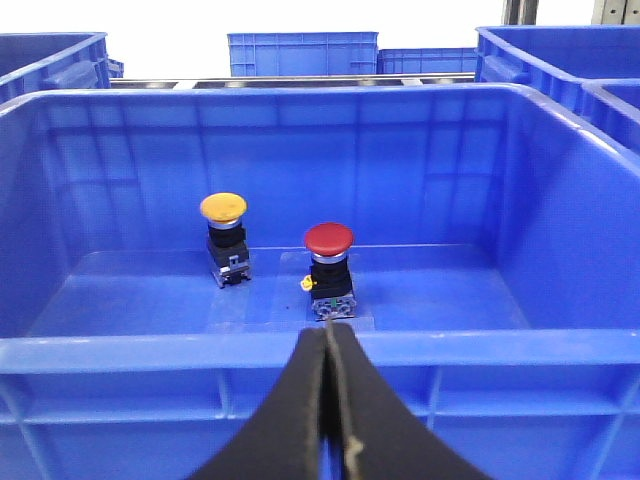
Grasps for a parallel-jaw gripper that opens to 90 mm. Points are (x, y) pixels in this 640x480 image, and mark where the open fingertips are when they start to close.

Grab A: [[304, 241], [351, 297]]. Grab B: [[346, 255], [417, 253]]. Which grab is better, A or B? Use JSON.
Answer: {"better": "A", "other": "finger_hits_object"}

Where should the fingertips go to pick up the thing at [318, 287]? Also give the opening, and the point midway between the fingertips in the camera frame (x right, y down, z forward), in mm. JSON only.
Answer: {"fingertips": [[293, 267], [366, 266]], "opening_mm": 59, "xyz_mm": [10, 31, 396]}

